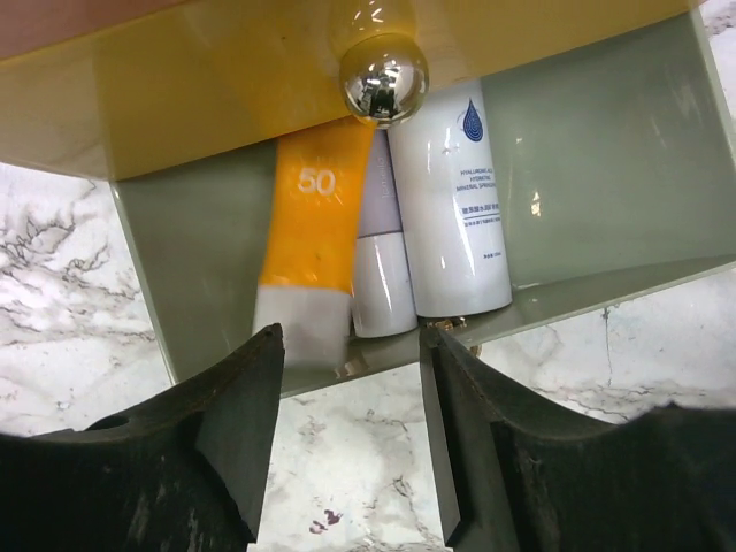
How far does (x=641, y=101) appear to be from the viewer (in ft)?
0.553

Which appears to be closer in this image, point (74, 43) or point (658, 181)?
point (74, 43)

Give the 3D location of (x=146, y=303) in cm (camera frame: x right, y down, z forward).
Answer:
(-8.4, 0.9, 16.8)

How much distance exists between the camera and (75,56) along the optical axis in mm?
86

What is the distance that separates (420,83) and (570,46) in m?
0.066

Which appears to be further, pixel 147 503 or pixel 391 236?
pixel 391 236

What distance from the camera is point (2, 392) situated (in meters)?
0.278

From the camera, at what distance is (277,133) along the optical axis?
15.4 centimetres

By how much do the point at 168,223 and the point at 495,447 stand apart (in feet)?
0.509

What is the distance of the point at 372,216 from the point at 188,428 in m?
0.143

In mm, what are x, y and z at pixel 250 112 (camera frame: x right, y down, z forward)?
(-36, -49, 131)

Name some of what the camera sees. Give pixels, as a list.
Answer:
- case tray (598,150)

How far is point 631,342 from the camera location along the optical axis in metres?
0.244

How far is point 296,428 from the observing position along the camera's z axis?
0.264 m

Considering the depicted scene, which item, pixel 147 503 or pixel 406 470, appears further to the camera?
pixel 406 470

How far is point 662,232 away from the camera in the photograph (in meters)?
0.175

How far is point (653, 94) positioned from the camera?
164 mm

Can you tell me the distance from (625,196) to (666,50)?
5.5 centimetres
